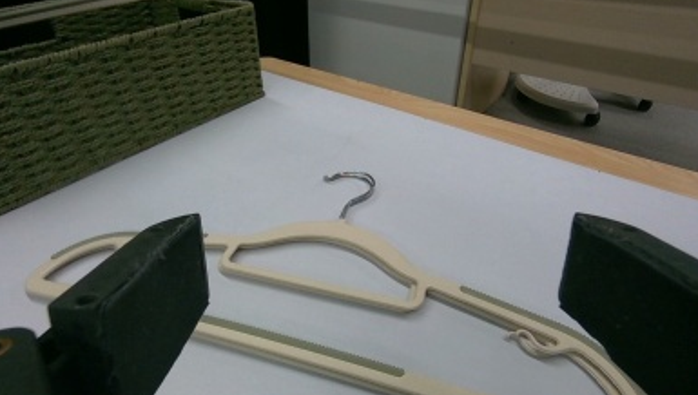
i need the depth for the surface at <577, 343> 0.240 m from the camera.
How far is the surface at <196, 86> from me, looking through this camera? Approximately 0.465 m.
Give me the depth of the surface at <323, 120>. The surface at <323, 120> sits about 0.493 m away.
How far from the camera would you say the basket at <100, 87> is? Roughly 0.383 m from the viewpoint.
Need depth of the surface at <66, 261> from the camera. That's 0.304 m.
Could you check which is nearer to the camera, the surface at <688, 28> or the surface at <521, 58>? Looks like the surface at <688, 28>.
What distance separates the surface at <669, 102> from the camera? Maybe 1.167 m.
